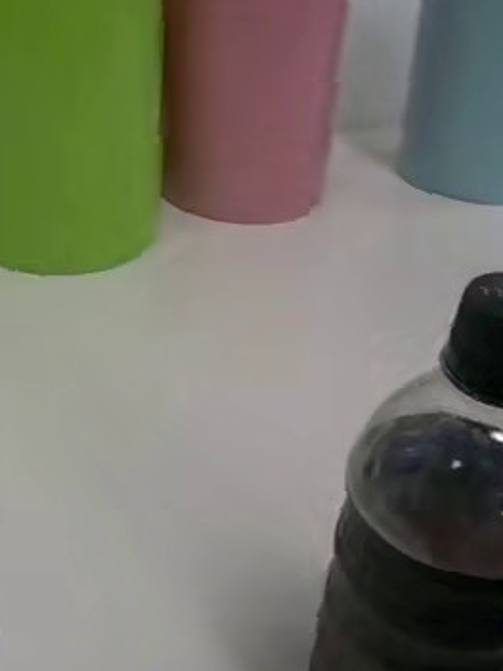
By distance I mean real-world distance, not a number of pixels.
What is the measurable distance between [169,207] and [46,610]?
42.4 centimetres

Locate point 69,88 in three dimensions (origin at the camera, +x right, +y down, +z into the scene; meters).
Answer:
(-0.114, -0.155, 0.489)

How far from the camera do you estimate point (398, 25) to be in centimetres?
83.8

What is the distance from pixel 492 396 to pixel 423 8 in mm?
602

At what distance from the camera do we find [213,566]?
1.085ft

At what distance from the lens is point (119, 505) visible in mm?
360

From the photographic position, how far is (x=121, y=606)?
30.9 centimetres

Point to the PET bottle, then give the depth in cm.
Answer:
[452, 541], 18.8 cm

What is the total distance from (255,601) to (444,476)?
6.19 inches

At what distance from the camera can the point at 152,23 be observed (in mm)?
517

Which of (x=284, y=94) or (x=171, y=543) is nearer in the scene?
(x=171, y=543)

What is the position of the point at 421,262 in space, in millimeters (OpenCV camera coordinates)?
(136, -57, 603)

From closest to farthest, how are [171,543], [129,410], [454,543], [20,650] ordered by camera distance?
[454,543] → [20,650] → [171,543] → [129,410]

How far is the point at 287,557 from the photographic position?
1.103ft

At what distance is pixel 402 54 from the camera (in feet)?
2.83

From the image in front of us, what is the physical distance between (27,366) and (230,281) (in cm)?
16.8

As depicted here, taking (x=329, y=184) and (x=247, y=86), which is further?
(x=329, y=184)

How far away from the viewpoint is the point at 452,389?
0.629 feet
